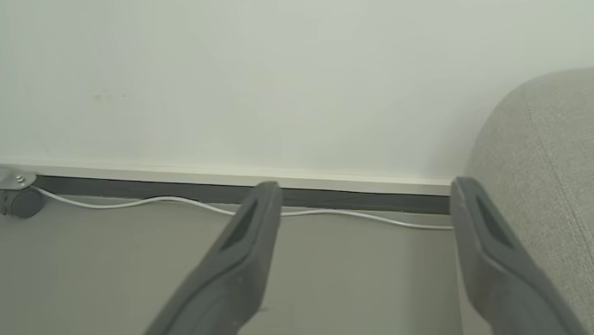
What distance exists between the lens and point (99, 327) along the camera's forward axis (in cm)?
63.9

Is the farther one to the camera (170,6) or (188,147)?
(188,147)

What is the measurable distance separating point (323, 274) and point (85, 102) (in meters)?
0.484

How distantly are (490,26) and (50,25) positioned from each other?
2.085 feet

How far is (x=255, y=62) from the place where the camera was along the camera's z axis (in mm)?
634

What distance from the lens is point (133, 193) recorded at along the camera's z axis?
2.804ft

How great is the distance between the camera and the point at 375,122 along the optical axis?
65.1cm

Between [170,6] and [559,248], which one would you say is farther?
[170,6]

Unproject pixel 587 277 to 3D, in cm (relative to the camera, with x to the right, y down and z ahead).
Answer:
(16.1, 6.2, 21.7)

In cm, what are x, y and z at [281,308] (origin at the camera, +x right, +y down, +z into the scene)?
(-2.2, 20.1, 62.6)

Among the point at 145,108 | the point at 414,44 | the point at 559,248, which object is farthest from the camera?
the point at 145,108

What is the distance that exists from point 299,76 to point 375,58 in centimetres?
11.6

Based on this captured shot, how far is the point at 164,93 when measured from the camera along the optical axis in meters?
0.706

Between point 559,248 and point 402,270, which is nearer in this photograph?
point 559,248

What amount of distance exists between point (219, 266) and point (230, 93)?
616 millimetres

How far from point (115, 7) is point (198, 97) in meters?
0.166

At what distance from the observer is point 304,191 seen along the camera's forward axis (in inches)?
30.39

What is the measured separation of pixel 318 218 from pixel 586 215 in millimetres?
546

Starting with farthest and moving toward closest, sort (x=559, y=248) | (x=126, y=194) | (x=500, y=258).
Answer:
(x=126, y=194) > (x=559, y=248) > (x=500, y=258)

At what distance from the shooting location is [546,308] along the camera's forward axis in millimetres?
67

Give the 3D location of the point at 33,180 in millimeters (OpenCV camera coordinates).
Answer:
(-479, 22, 844)

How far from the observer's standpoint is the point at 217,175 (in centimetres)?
78.2

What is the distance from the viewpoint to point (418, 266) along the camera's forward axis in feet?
2.149
